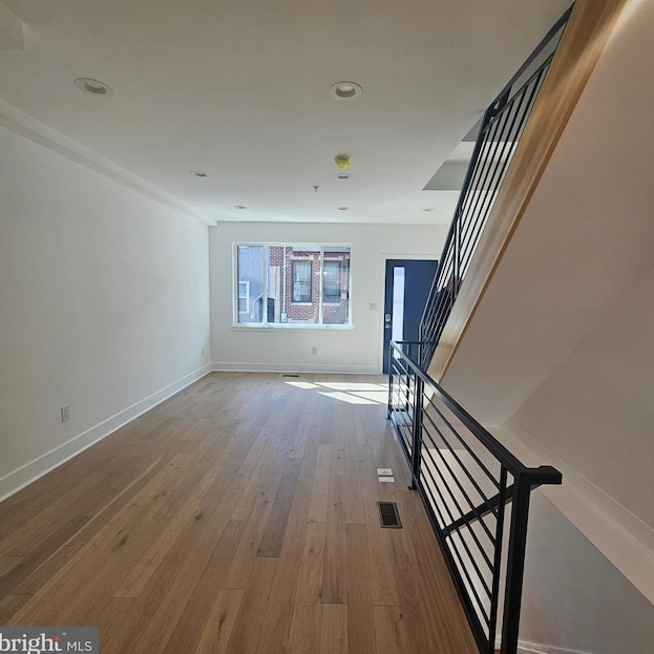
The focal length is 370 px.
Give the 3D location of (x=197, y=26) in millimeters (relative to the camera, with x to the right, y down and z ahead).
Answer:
(-556, -1292, 1574)

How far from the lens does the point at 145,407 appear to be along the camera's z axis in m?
4.25

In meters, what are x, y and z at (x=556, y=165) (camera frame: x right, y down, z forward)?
(0.89, -0.62, 1.42)

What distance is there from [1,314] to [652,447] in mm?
4086

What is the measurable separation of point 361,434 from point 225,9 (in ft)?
10.8

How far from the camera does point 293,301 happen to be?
658 centimetres

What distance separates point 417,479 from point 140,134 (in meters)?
3.18

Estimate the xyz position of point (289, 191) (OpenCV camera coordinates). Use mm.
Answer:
(-431, -1540, 4168)

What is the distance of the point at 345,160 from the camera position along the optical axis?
305 cm

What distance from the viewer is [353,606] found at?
1.64 m

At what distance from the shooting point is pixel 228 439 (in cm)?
350

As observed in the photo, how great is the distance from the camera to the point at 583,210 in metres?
1.56

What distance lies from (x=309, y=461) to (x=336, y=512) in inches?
29.7

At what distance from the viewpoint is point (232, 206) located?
4973 mm

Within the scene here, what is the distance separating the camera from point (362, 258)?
247 inches

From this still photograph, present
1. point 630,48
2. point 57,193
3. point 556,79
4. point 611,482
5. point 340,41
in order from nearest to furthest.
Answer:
point 630,48 → point 556,79 → point 340,41 → point 611,482 → point 57,193

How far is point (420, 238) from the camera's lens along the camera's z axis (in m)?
6.20

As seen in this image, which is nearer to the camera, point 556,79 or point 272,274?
point 556,79

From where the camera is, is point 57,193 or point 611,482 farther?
point 57,193

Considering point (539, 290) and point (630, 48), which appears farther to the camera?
point (539, 290)

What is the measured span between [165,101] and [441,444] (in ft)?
12.8

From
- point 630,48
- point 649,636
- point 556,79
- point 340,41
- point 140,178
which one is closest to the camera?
point 630,48

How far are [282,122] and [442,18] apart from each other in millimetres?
1197
